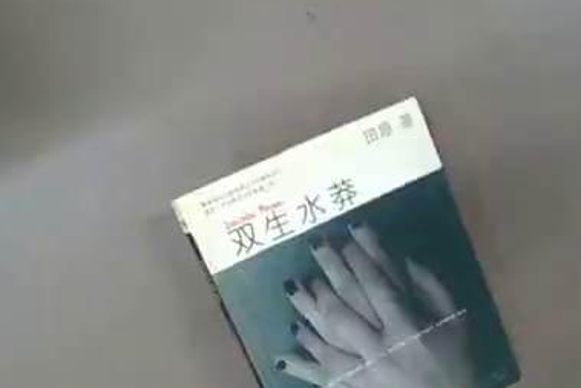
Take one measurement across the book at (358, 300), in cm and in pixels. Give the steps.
Actual size ≈ 16.3 cm
Endpoints: (245, 352), (472, 249)
Apparent size = √((472 − 245)² + (352 − 249)²) = 249 px
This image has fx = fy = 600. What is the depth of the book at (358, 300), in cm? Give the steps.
Depth = focal length × actual size ÷ apparent size = 600 × 16.3 ÷ 249 = 39.3 cm
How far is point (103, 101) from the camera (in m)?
0.37
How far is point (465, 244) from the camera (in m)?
0.40
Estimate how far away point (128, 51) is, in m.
0.36
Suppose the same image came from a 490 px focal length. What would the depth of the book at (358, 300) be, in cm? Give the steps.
Depth = focal length × actual size ÷ apparent size = 490 × 16.3 ÷ 249 = 32.1 cm
